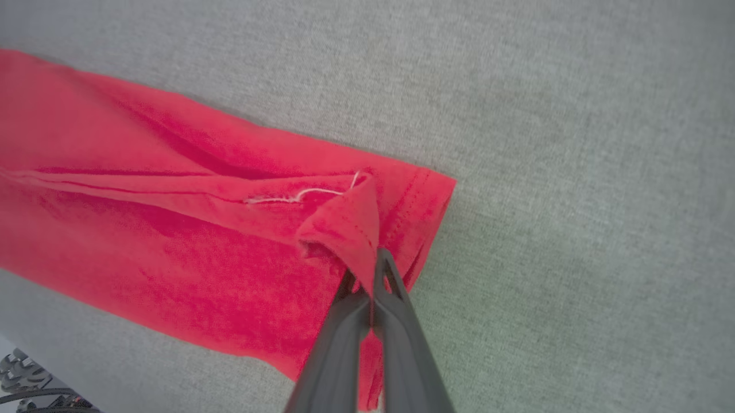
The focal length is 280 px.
Q1. For this image, is the camera closer to the surface at 144,15 or not, when compared with the surface at 532,384?
A1. No.

Q2. For this image, determine the depth of the surface at 70,164.
A2. 15.2 centimetres.

Q3. What's the distance to the surface at 220,98 from the camera position?
A3. 15.3 centimetres.

